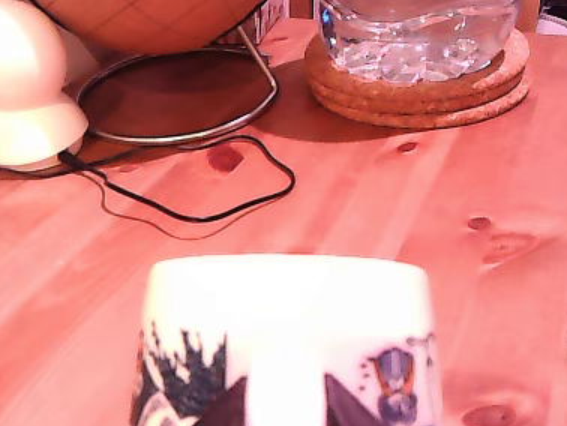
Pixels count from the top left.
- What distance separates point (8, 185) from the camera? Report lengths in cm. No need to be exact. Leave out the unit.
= 51
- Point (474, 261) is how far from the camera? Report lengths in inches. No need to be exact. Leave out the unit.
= 16
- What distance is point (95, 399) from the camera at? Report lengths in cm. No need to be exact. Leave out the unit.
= 33
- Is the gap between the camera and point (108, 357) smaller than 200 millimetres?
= no
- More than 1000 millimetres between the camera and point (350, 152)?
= no
